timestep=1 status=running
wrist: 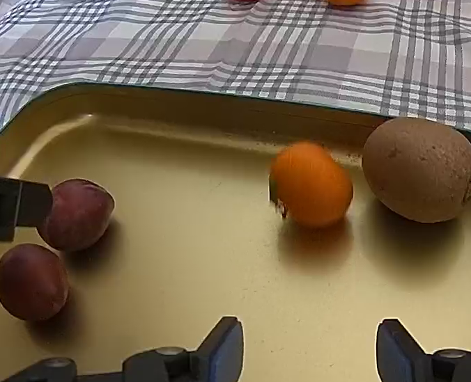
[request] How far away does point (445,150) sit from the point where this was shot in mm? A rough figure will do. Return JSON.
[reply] {"value_mm": 227}
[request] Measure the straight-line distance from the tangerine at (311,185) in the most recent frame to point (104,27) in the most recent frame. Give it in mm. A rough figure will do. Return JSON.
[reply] {"value_mm": 264}
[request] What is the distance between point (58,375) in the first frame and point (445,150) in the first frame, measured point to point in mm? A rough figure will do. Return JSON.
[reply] {"value_mm": 199}
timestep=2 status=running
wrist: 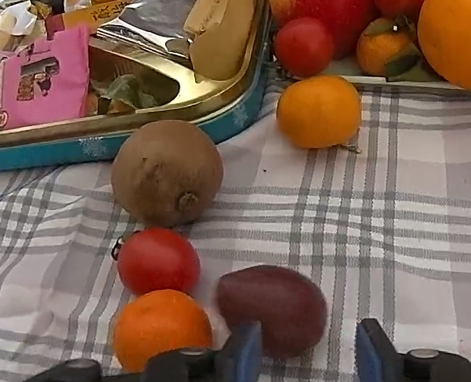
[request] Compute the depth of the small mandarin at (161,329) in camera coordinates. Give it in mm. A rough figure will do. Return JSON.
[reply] {"value_mm": 187}
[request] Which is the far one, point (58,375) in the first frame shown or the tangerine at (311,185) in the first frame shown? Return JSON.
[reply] {"value": "tangerine at (311,185) in the first frame shown"}
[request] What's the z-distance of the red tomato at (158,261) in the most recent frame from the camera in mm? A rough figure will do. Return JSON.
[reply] {"value_mm": 214}
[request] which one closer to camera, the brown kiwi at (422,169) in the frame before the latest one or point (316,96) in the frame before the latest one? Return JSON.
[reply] {"value": "brown kiwi at (422,169) in the frame before the latest one"}
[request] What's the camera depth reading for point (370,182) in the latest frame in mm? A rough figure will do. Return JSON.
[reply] {"value_mm": 254}
